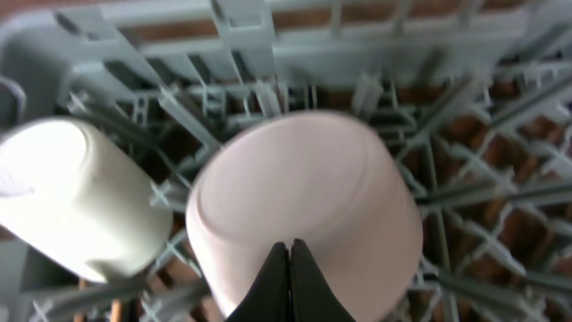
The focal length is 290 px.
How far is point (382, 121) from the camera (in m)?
0.217
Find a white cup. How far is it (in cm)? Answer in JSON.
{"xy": [302, 182], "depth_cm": 12.7}
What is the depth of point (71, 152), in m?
0.137
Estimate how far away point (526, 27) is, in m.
0.175
